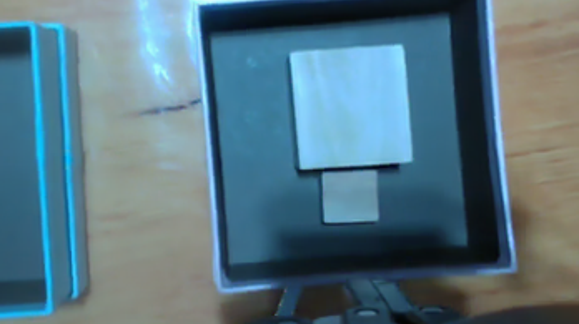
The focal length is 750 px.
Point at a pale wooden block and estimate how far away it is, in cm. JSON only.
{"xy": [350, 80], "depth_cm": 37.8}
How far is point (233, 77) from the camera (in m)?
0.44
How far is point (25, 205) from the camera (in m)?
0.44
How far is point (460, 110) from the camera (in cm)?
43.5
